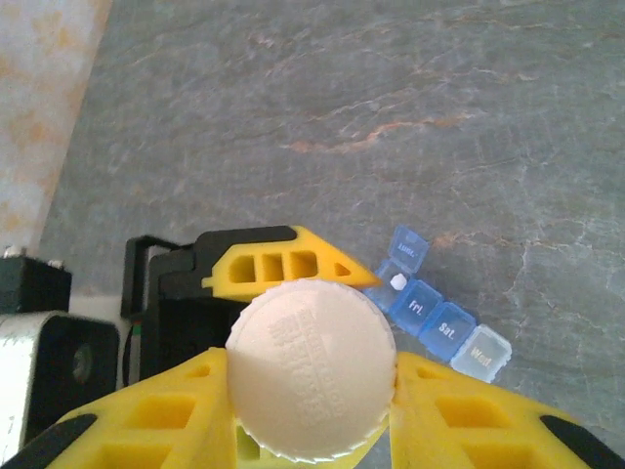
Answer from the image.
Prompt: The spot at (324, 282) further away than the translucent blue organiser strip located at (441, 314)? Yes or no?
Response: No.

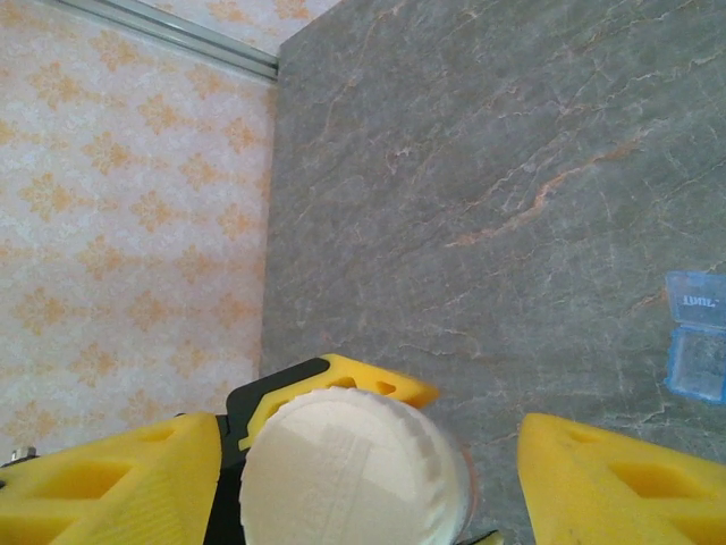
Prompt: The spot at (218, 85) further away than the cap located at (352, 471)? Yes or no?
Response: Yes.

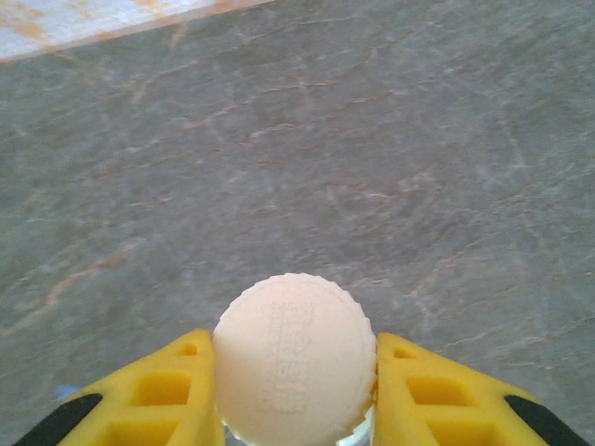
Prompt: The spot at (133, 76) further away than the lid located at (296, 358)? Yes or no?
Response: Yes.

